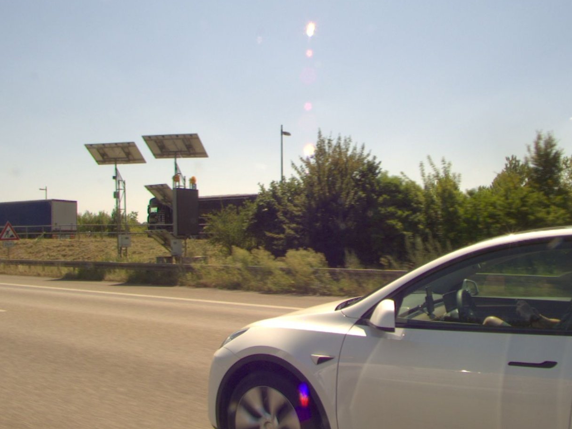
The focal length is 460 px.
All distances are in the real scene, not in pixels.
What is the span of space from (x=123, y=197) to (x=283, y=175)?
8667 mm

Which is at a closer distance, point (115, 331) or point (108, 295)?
point (115, 331)

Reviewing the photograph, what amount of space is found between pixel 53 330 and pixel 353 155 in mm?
16240

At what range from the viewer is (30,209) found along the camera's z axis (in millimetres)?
47106

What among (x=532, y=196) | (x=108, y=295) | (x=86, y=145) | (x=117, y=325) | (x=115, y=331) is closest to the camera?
(x=115, y=331)

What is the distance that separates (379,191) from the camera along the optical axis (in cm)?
1951

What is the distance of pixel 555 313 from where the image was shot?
11.4 feet

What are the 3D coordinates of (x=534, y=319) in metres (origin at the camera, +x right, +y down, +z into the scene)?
(1.96, 0.79, 3.55)

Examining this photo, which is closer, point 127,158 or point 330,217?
point 330,217

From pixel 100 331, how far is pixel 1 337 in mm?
1515

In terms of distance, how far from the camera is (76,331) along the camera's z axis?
8.17 m

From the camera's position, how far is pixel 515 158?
43884mm

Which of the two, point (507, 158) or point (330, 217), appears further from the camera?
point (507, 158)

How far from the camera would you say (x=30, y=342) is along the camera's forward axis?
7406 mm

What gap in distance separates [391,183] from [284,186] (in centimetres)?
527

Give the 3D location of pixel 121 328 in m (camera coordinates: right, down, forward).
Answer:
(-3.00, 2.01, 8.51)

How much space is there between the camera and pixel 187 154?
2224cm

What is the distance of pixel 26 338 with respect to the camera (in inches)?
304

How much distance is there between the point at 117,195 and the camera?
2413 centimetres

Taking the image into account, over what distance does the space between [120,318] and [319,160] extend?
1144 centimetres

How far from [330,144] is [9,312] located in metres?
14.7

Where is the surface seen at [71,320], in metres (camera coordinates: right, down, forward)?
(-4.38, 2.08, 9.54)

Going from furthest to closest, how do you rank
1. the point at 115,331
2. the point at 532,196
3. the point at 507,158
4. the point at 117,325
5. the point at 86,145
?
1. the point at 507,158
2. the point at 86,145
3. the point at 532,196
4. the point at 117,325
5. the point at 115,331
